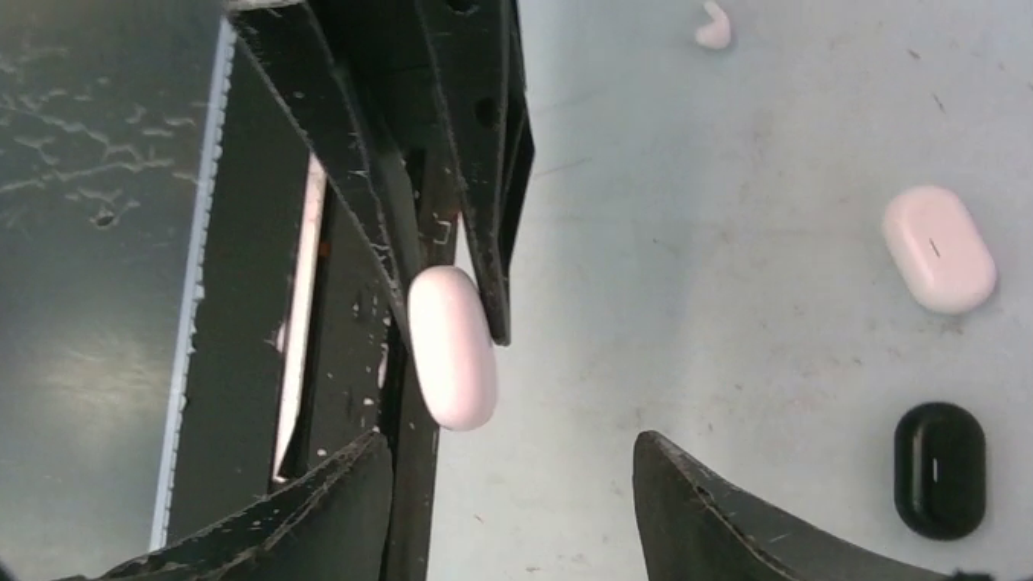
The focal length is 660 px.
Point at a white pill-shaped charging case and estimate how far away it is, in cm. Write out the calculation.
Location: (945, 263)
Opposite edges: (909, 191), (968, 309)
Span in pixels = √((968 - 909)² + (309 - 191)²) = 132 px
Actual span ≈ 6.6 cm
Distance from the camera = focal length · actual span / span in pixels = 660 · 6.6 / 132 = 33.0 cm
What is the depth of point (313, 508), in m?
0.098
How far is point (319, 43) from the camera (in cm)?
16.3
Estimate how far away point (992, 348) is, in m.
0.334
